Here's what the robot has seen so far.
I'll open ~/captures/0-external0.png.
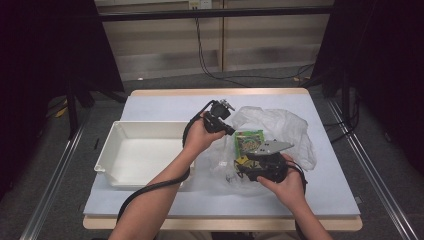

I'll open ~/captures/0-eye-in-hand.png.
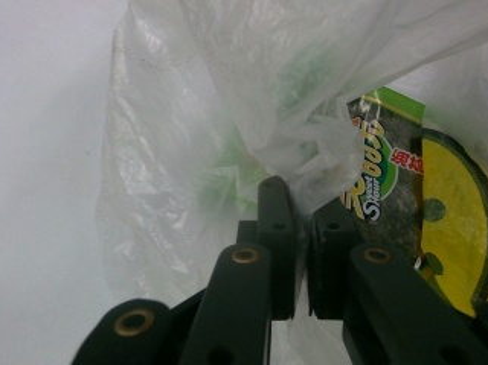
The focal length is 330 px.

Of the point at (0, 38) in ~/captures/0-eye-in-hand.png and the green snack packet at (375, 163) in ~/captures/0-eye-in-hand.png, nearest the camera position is the green snack packet at (375, 163) in ~/captures/0-eye-in-hand.png.
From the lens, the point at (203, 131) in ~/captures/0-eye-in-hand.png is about 18 cm away.
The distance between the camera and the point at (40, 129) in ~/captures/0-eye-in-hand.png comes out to 20 cm.
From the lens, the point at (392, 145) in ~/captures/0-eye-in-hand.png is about 17 cm away.
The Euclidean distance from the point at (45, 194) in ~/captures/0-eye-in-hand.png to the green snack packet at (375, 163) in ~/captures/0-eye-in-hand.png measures 18 cm.
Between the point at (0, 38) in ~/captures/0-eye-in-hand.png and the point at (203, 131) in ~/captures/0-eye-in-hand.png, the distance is 15 cm.
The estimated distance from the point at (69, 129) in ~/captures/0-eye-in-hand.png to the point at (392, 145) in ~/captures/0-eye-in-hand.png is 18 cm.
